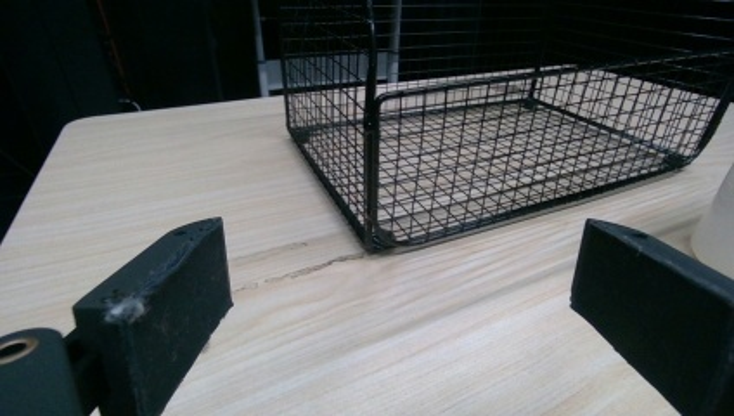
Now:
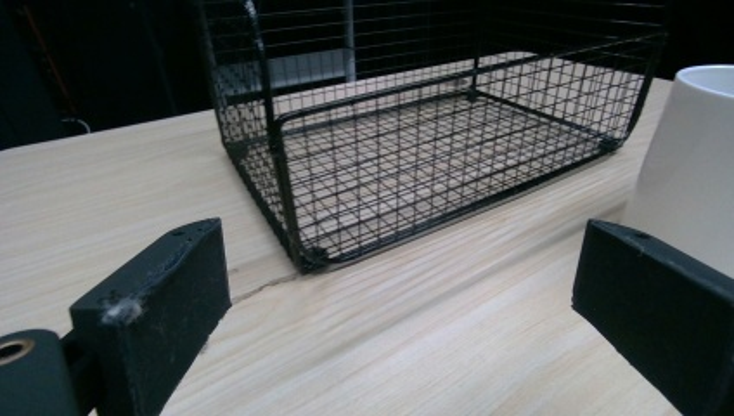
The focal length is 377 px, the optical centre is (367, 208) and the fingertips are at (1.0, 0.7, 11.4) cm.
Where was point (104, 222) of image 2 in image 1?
[177, 189]
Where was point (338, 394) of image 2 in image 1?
[397, 371]
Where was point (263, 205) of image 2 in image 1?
[330, 187]
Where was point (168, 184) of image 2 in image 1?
[236, 160]
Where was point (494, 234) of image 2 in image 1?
[557, 236]
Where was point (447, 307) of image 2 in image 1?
[513, 299]
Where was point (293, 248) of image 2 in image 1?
[366, 227]
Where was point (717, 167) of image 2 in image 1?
out of view
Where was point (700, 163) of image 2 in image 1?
out of view
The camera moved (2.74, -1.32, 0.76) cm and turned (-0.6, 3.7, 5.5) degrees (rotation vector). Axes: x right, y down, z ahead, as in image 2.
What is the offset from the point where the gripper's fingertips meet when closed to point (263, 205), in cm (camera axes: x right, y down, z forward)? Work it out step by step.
Same point in image 1: (330, 187)
Lens distortion: small
Corrected for the turn = (330, 187) rotated by (0.6, -3.7, -5.5) degrees = (303, 188)
Parallax in x = 303 - 263 = 40 px
Pixels from centre = 303 - 367 = -64 px
Depth = (focal length · move right - pixels from centre · move ahead) / parallax = (377 · 2.74 - (-64) · 0.76) / 40 = (1032.98 - (-48.64)) / 40 = 1081.62 / 40 = 27.0 cm
Right of the camera = (x - centre x) · depth / focal length = (263 - 367) · 27.0 / 377 = -7.4 cm
Down from the camera = (y - centre y) · depth / focal length = (205 - 208) · 27.0 / 377 = -0.2 cm
From the fingertips = (right, down, depth) - fingertips = (-7.4, -0.2, 27.0) - (1.0, 0.7, 11.4) = (-8.4, -0.9, 15.6) cm
If I closed now, would that point be between the fingertips? no
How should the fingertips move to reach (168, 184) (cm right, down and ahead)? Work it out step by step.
Same point in image 1: (236, 160)
Lens distortion: small
Corrected for the turn = (236, 160) rotated by (0.6, -3.7, -5.5) degrees = (204, 169)
Parallax in x = 204 - 168 = 36 px
Pixels from centre = 204 - 367 = -163 px
Depth = (focal length · move right - pixels from centre · move ahead) / parallax = (377 · 2.74 - (-163) · 0.76) / 36 = (1032.98 - (-123.88)) / 36 = 1156.86 / 36 = 32.1 cm
Right of the camera = (x - centre x) · depth / focal length = (168 - 367) · 32.1 / 377 = -16.9 cm
Down from the camera = (y - centre y) · depth / focal length = (184 - 208) · 32.1 / 377 = -2.0 cm
From the fingertips = (right, down, depth) - fingertips = (-16.9, -2.0, 32.1) - (1.0, 0.7, 11.4) = (-17.9, -2.7, 20.7) cm
If I closed now, would that point be between the fingertips? no
